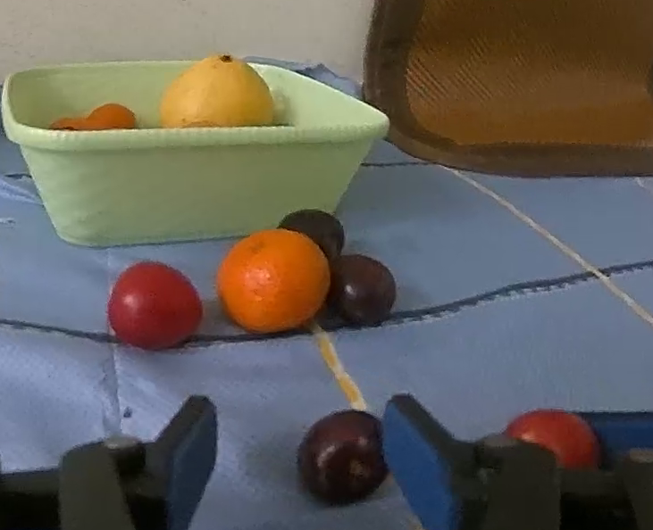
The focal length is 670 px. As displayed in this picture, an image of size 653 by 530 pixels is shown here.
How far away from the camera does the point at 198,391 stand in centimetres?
19.7

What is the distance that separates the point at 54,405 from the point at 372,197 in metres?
0.219

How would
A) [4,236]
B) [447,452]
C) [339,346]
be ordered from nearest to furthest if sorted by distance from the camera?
[447,452] → [339,346] → [4,236]

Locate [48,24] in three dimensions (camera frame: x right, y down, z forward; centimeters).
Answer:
(-18.5, -16.1, 39.8)

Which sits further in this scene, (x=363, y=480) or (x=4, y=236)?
(x=4, y=236)

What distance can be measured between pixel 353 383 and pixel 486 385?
0.153 feet

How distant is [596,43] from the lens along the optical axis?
57.1cm

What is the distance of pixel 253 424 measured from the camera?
189 millimetres

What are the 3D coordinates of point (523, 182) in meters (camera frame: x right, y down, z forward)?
(0.128, -0.053, 0.419)

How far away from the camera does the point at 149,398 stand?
191 millimetres

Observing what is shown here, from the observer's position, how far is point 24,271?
0.785ft

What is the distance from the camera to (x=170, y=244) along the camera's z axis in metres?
0.275

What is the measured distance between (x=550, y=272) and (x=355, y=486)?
17.9 cm

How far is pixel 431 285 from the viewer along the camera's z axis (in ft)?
0.910

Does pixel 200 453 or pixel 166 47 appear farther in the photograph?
pixel 166 47

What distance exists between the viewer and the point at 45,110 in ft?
1.138

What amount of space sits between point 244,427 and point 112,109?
0.242m

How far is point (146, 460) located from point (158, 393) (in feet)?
0.298

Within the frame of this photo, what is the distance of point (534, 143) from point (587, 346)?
0.272 metres

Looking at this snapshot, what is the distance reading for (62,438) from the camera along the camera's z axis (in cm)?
17.1

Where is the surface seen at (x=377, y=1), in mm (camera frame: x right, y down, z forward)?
(39, -200, 478)

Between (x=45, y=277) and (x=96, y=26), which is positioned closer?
(x=45, y=277)

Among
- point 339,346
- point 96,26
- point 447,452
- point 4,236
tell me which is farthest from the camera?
point 96,26
